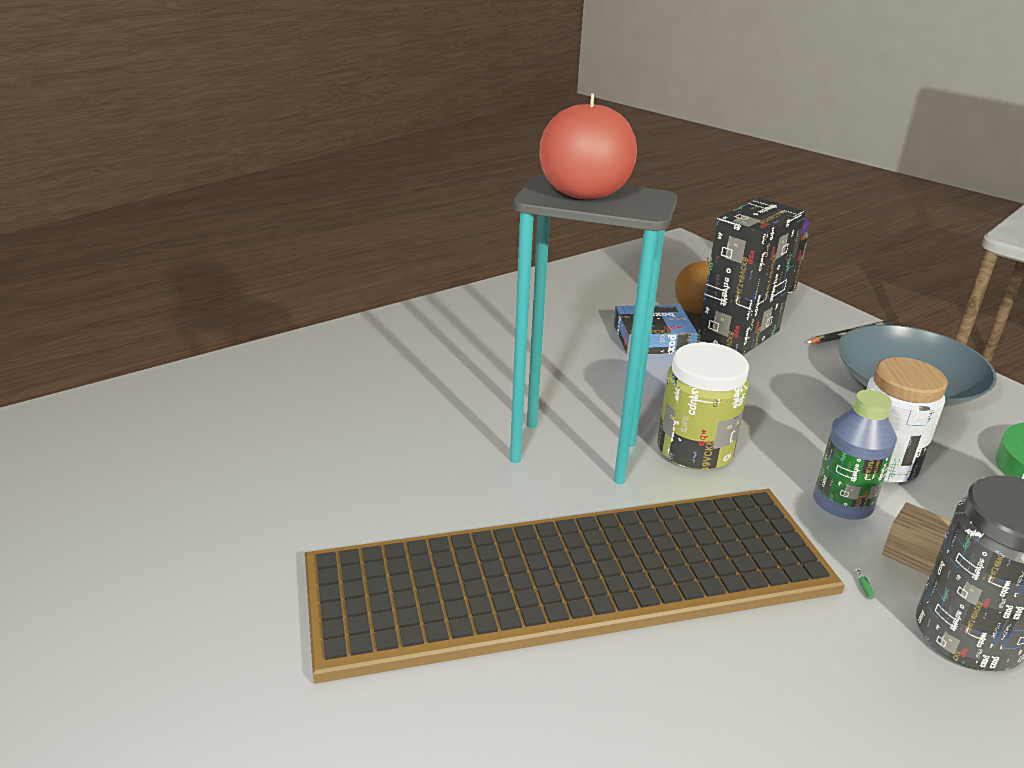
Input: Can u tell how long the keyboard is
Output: Approx. 16.9 inches.
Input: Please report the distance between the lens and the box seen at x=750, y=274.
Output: Approx. 40.0 inches.
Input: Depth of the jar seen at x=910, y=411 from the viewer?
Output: Approx. 32.1 inches.
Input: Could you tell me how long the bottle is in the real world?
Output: Approx. 4.9 inches.
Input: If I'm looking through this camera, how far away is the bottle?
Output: Approx. 30.8 inches.
